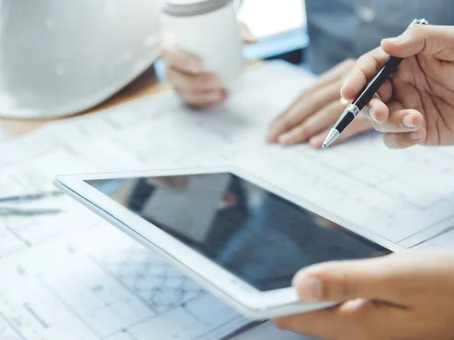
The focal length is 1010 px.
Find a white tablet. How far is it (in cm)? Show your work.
Pixel: (226, 232)
Edge pixels: (55, 180), (397, 249)
Size in the image = sqrt((397 - 55)^2 + (249 - 180)^2) = 349 px
Physical size ≈ 25.4 cm
Distance from the camera = focal length * physical size / size in the image = 1010 * 25.4 / 349 = 73.5 cm
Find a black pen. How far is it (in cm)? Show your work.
Pixel: (366, 95)
Edge pixels: (322, 149), (425, 19)
Size in the image = sqrt((425 - 322)^2 + (149 - 19)^2) = 166 px
Physical size ≈ 13.6 cm
Distance from the camera = focal length * physical size / size in the image = 1010 * 13.6 / 166 = 82.7 cm
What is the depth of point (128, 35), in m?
1.098
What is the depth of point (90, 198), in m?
0.751
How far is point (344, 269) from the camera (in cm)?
65.3
